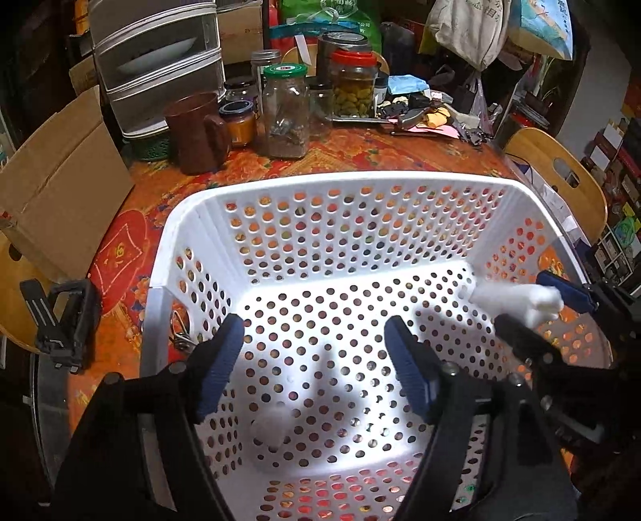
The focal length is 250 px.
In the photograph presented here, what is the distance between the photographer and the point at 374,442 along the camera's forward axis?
0.188 meters

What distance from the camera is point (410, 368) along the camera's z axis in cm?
8.5

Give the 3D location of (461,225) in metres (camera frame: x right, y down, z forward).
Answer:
(0.170, -0.036, 0.244)

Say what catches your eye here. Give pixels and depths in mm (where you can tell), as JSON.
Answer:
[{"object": "white perforated basket", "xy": [341, 178], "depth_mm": 181}, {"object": "small white wad", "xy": [272, 429], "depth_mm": 193}, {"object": "brown mug", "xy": [196, 132], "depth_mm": 349}, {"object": "basket stand glass jars", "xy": [287, 116]}, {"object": "cardboard box", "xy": [60, 184]}, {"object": "larger white soft pack", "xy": [512, 299]}]

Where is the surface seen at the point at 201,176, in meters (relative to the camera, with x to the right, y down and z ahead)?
(-0.209, -0.150, 0.412)

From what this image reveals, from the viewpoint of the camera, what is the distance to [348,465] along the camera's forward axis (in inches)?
6.82

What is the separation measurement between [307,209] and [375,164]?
0.310 meters

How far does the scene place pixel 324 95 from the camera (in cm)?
40.6

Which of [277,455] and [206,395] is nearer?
[206,395]

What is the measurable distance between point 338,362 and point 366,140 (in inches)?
18.09

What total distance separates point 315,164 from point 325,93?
5.88 inches

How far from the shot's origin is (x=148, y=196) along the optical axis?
1.268ft

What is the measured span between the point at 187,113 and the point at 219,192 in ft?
0.885

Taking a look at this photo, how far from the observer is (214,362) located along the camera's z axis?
8.1 centimetres

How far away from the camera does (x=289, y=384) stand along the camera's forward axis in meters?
0.222

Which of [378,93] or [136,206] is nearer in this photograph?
[136,206]

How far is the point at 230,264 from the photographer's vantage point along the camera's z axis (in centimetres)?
22.9

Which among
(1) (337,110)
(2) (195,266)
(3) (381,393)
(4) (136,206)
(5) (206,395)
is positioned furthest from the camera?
(1) (337,110)
